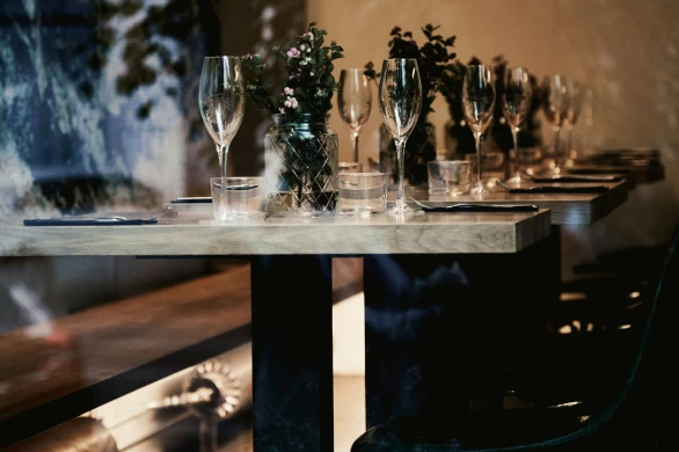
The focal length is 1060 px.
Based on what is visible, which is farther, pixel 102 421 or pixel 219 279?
pixel 219 279

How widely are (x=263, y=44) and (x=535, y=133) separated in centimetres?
140

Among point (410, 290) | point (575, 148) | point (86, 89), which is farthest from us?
point (575, 148)

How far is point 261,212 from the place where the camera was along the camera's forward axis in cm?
165

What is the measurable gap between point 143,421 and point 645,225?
2.69 meters

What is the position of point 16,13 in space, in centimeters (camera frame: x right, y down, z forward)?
(-92, -61, 304)

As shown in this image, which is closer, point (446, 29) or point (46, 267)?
point (46, 267)

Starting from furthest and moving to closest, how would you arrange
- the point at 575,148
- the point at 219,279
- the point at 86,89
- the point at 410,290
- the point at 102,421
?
the point at 575,148 > the point at 219,279 > the point at 86,89 > the point at 102,421 > the point at 410,290

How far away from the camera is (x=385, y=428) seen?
126 cm

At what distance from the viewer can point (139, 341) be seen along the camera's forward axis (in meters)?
2.75

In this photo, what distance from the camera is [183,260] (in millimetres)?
3979

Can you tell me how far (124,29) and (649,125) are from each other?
250 cm

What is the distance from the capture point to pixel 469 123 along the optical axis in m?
2.39

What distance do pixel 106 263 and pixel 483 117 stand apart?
5.12 ft

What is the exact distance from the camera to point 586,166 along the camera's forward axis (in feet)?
11.8

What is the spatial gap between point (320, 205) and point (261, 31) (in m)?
3.31

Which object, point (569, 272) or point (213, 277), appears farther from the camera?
point (569, 272)

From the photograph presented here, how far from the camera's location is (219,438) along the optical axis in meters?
3.32

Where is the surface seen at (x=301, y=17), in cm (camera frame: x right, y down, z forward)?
(-18, -102, 520)

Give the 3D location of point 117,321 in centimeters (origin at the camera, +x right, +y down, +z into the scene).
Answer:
(-65, 28, 312)

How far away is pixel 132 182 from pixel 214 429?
0.92 m

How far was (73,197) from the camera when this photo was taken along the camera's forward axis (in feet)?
10.9

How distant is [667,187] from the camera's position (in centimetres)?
487
